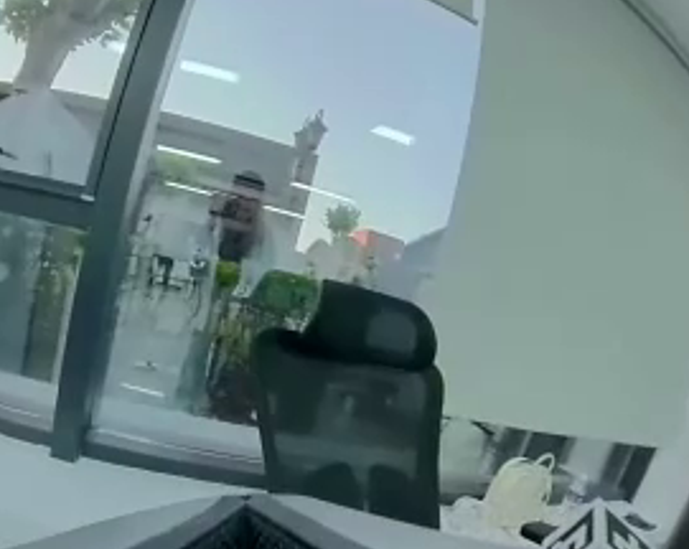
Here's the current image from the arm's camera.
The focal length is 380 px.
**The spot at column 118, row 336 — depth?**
89.5 cm

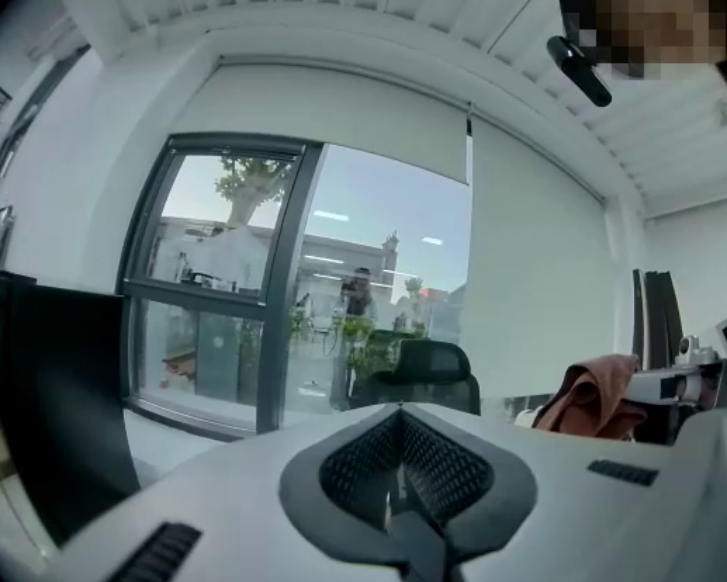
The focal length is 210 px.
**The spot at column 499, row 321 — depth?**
98.2 cm

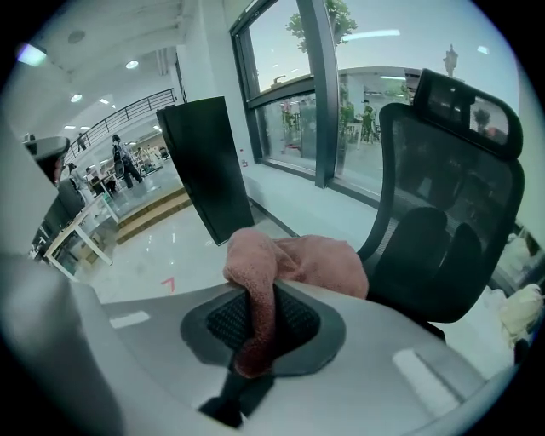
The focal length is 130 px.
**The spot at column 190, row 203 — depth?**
175.7 cm

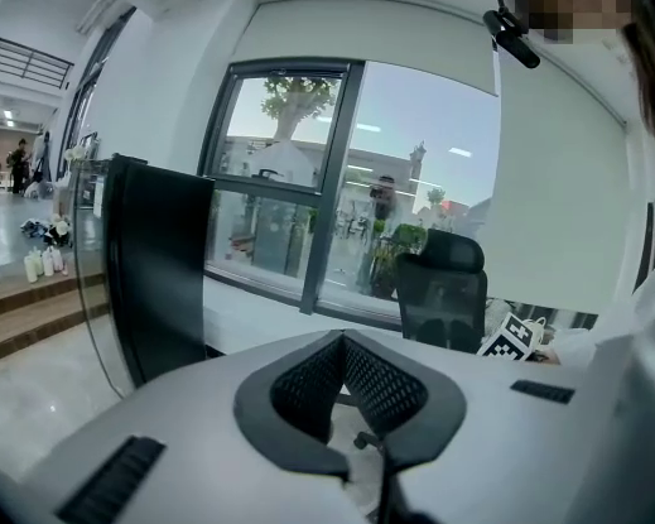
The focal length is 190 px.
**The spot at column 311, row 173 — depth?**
101.0 cm

